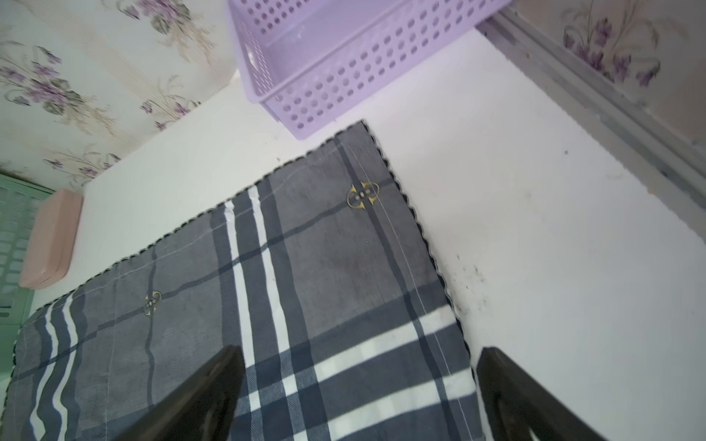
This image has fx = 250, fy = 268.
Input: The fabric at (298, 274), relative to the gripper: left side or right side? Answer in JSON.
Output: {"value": "left"}
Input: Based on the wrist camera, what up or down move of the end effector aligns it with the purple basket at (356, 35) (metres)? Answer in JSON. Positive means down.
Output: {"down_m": -0.135}
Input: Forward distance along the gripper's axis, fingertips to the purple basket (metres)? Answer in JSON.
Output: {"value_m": 0.262}
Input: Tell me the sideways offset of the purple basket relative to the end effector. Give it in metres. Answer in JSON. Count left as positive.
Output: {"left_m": -0.003}
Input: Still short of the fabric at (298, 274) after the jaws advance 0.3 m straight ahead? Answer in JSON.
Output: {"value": false}
